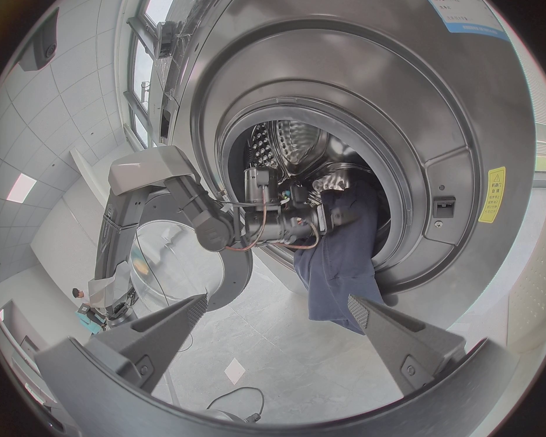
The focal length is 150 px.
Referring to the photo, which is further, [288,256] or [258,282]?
[258,282]

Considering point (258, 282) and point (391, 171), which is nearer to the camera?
point (391, 171)

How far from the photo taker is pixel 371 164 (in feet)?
0.38

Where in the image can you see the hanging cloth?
[338, 270]

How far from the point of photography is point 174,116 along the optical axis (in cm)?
22.1

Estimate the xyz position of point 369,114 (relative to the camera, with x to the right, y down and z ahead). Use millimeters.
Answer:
(76, -82, 92)

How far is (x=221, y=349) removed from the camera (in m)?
0.56

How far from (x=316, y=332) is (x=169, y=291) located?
0.53m

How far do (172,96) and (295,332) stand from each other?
758 mm

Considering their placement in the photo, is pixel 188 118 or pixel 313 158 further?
pixel 313 158

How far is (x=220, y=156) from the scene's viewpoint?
238mm

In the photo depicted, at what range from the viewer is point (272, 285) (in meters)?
0.76

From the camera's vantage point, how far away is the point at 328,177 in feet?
1.57

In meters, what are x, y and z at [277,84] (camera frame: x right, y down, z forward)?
(0.004, -0.127, 0.114)

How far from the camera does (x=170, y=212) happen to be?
324 millimetres

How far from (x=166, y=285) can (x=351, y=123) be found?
574 mm

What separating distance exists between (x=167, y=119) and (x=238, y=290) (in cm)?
49.3

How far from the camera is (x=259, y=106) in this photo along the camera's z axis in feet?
0.45

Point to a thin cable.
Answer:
[244,387]
